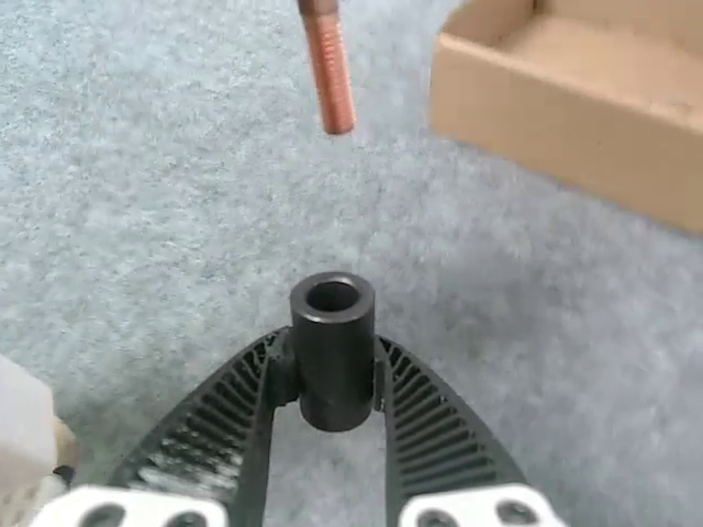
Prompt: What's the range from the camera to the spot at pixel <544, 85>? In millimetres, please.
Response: 278 millimetres

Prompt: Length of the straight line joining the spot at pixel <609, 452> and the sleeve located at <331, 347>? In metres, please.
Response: 0.176 metres

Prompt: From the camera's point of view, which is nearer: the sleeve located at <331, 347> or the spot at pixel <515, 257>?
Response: the sleeve located at <331, 347>

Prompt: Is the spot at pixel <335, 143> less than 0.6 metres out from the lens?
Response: yes

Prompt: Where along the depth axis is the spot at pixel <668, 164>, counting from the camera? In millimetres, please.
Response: 266 millimetres

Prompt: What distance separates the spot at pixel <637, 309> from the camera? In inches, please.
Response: 10.4 inches

